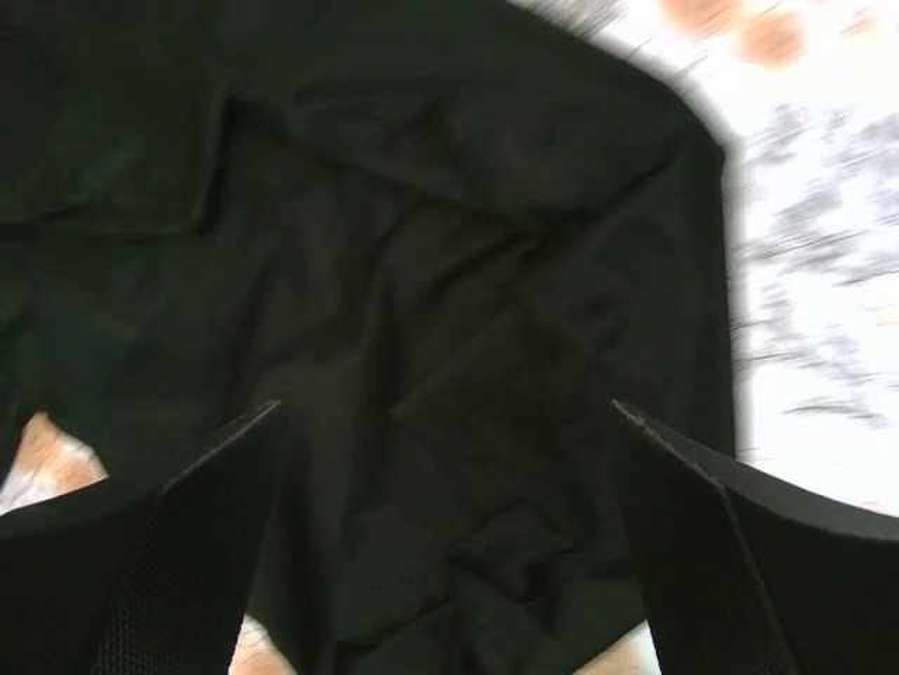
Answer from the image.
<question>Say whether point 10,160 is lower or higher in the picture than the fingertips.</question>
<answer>In the picture, point 10,160 appears higher than the fingertips.</answer>
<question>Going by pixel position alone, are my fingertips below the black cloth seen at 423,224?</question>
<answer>Yes.</answer>
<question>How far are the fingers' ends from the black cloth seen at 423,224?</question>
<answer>The black cloth seen at 423,224 is located 6.1 inches from the end effector's fingertips.</answer>
